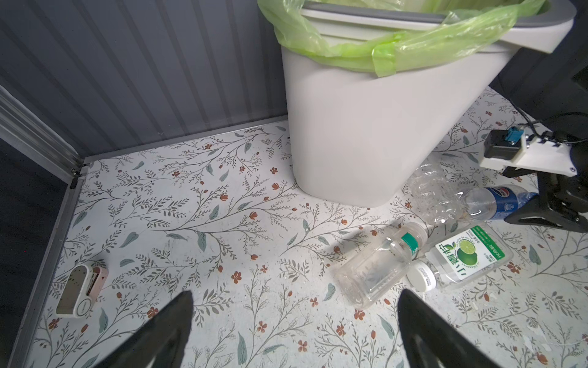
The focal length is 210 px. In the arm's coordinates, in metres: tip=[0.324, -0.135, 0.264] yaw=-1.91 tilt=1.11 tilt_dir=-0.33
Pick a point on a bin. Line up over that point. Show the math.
Bin: pixel (368, 124)
Where the gripper would land: (295, 336)
Gap right in the image ≈ 0.086 m
Gap up in the image ≈ 0.176 m
Image right, in the arm's axes = (cos(yaw), sin(yaw)) = (cos(-1.91), sin(-1.91)) = (-0.333, -0.943)
Image up, in the arm's axes = (-sin(yaw), cos(yaw)) = (0.943, -0.333)
Move = gap right · image right + gap up · image up = 0.086 · (-0.333, -0.943) + 0.176 · (0.943, -0.333) = (0.137, -0.140) m
New position = tip + move = (0.324, -0.135) + (0.137, -0.140) = (0.461, -0.275) m
Distance to move = √(0.137² + (-0.140)²) = 0.196 m
Lined up to begin with (within 0.02 m)? 0.196 ≥ 0.02, so no
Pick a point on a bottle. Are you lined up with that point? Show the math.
Bottle: pixel (364, 282)
Where the gripper would land: (295, 336)
Gap right in the image ≈ 0.105 m
Gap up in the image ≈ 0.060 m
Image right, in the arm's axes = (cos(yaw), sin(yaw)) = (cos(-1.91), sin(-1.91)) = (-0.333, -0.943)
Image up, in the arm's axes = (-sin(yaw), cos(yaw)) = (0.943, -0.333)
Move = gap right · image right + gap up · image up = 0.105 · (-0.333, -0.943) + 0.060 · (0.943, -0.333) = (0.022, -0.119) m
New position = tip + move = (0.324, -0.135) + (0.022, -0.119) = (0.346, -0.254) m
Distance to move = √(0.022² + (-0.119)²) = 0.121 m
Lined up (within 0.02 m)? 0.121 ≥ 0.02, so no
